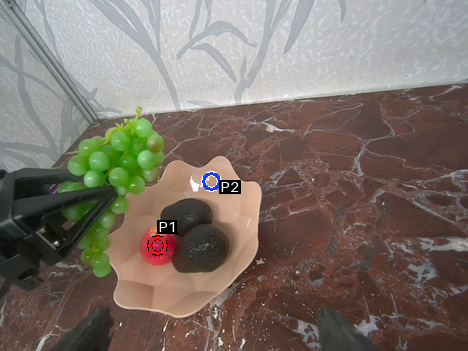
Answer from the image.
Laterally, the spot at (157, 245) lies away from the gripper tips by 8 cm to the left.
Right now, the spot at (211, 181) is 32 cm from the gripper tips.
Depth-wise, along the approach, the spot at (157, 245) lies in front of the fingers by 20 cm.
